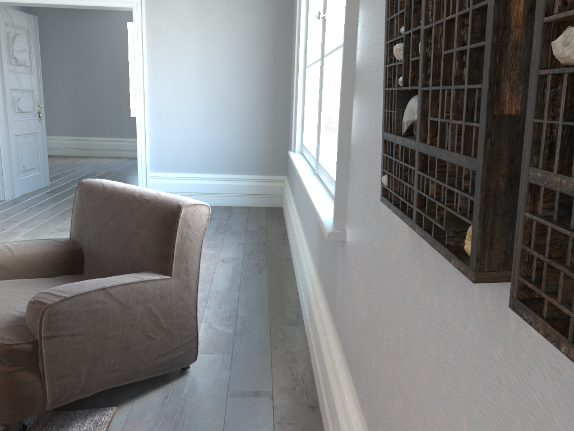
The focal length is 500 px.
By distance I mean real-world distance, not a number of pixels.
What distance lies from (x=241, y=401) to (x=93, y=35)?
8.60m

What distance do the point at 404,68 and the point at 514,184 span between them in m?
0.36

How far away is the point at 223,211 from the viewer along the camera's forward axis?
17.6 ft

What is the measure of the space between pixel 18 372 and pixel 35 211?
3.87 meters

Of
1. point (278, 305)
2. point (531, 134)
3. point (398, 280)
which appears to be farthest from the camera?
point (278, 305)

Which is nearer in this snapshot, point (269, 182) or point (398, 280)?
point (398, 280)

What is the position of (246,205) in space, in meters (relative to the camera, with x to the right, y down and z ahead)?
(-0.46, -0.08, 5.64)

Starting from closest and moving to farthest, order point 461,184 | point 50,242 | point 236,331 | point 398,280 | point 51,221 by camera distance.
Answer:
point 461,184
point 398,280
point 50,242
point 236,331
point 51,221

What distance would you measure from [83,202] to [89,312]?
2.63 feet

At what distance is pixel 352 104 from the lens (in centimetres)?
168

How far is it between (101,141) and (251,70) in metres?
5.09

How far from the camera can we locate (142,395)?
2.07m

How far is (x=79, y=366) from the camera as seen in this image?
5.75 ft

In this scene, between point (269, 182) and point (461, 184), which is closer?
point (461, 184)

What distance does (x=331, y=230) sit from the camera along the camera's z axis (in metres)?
1.76

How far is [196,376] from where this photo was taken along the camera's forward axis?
2223mm

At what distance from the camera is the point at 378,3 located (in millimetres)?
1343

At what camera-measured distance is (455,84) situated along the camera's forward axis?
0.62m

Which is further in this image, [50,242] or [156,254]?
[50,242]

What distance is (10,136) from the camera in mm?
5562

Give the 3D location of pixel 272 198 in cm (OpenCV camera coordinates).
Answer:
(-16, -15, 564)

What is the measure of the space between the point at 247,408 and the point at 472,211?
166 cm

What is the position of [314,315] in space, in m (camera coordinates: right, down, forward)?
(0.13, 0.48, 2.30)
